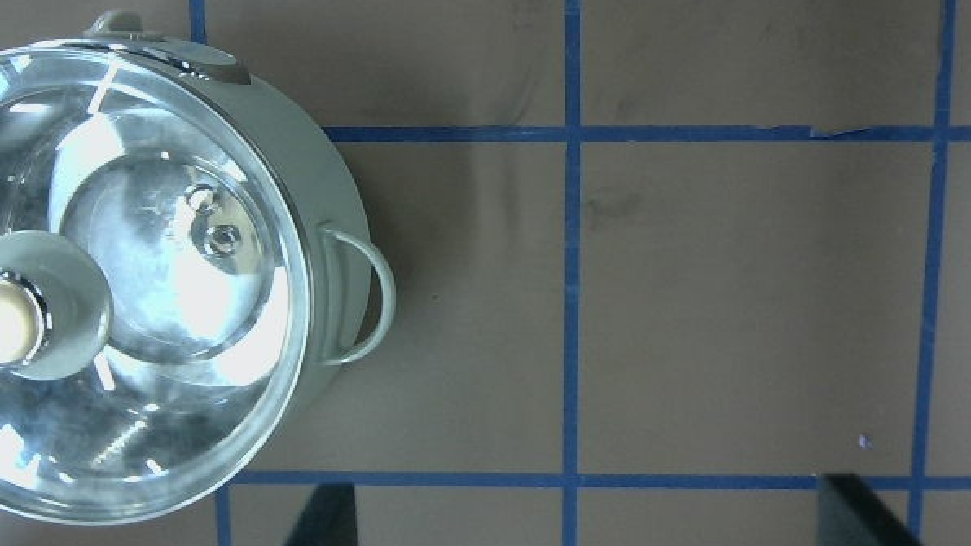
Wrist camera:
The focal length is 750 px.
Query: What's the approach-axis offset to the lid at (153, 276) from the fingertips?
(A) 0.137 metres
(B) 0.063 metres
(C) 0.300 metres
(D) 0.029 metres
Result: C
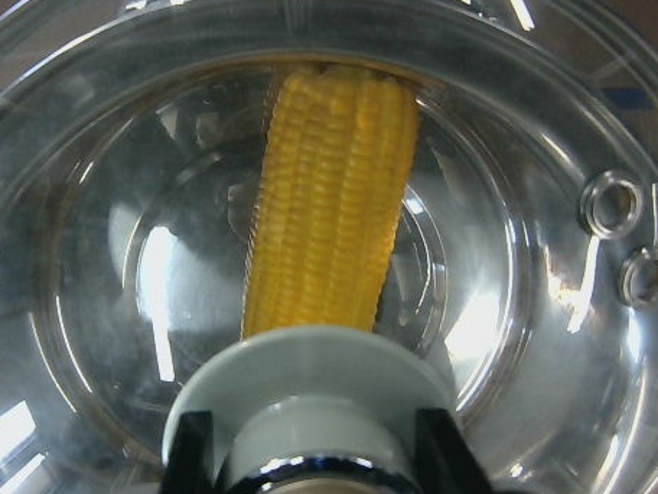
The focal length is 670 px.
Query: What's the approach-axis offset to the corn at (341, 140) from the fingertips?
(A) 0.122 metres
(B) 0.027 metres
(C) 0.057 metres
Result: C
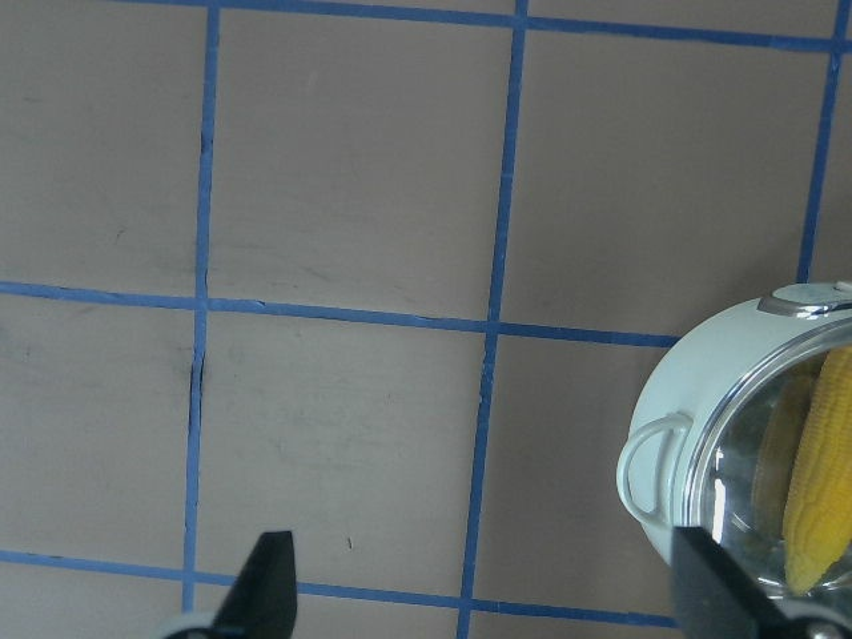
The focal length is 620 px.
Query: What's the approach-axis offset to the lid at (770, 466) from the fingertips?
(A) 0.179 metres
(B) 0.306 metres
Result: B
